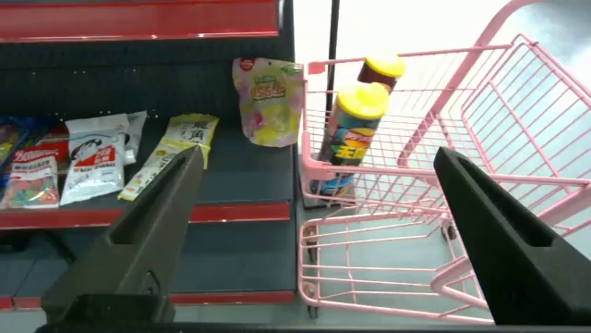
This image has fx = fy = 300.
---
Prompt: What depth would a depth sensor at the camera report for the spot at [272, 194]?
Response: 65.6 cm

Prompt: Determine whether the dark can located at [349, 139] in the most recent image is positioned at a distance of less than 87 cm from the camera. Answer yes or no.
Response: Yes

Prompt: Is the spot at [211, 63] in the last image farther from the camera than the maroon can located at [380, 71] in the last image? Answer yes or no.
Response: Yes

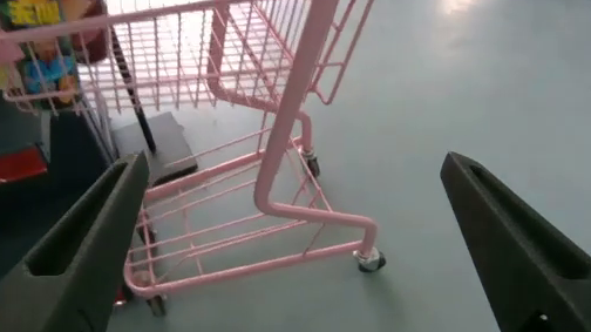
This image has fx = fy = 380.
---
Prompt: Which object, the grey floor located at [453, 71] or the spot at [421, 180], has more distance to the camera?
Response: The grey floor located at [453, 71]

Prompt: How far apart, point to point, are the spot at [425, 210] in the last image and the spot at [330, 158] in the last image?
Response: 33.7 cm

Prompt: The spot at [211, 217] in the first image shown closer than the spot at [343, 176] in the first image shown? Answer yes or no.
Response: No

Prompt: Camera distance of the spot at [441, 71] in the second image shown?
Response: 167.6 cm

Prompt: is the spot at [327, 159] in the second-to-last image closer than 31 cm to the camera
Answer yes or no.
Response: No

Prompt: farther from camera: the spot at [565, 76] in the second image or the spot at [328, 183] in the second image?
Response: The spot at [565, 76] in the second image

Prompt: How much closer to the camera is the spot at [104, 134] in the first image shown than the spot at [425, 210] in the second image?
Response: 48.0 cm

